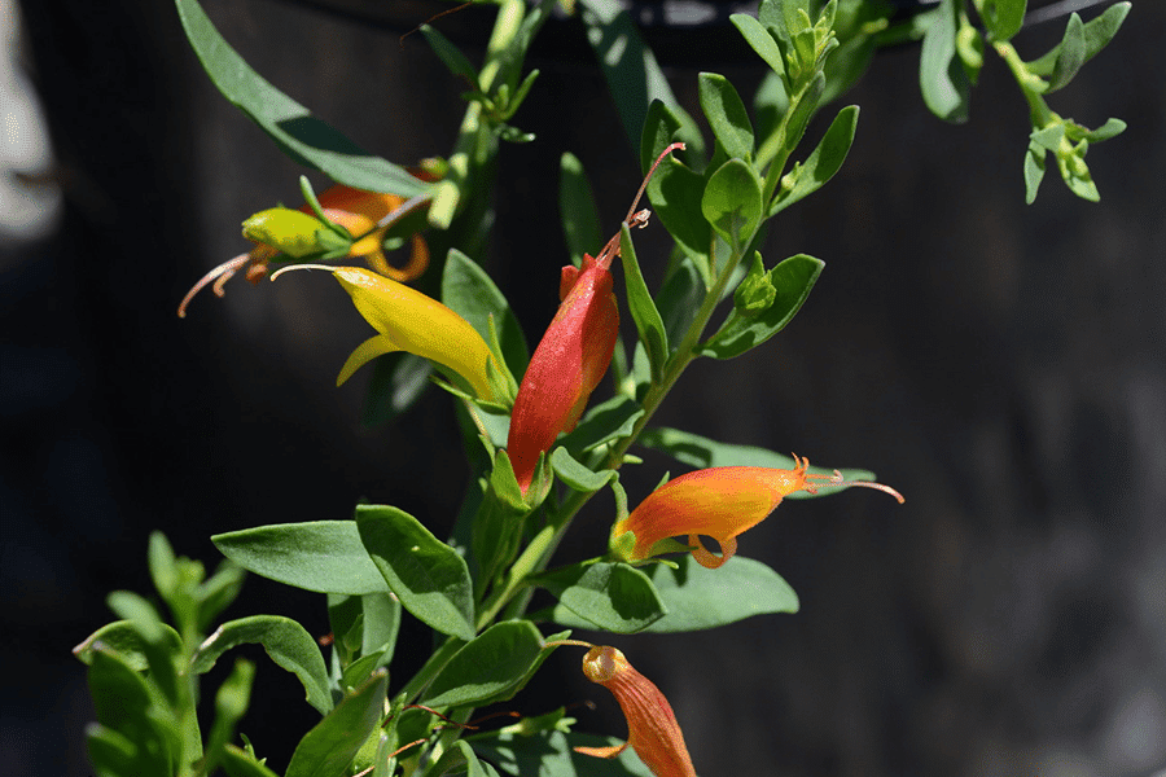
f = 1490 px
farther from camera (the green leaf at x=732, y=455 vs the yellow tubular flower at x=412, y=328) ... The green leaf.
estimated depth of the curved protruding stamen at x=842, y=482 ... 0.17 m.
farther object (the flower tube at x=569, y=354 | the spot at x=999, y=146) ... The spot at x=999, y=146.
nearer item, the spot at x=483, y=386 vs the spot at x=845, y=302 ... The spot at x=483, y=386.
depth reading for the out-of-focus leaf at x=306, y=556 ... 0.15 m.
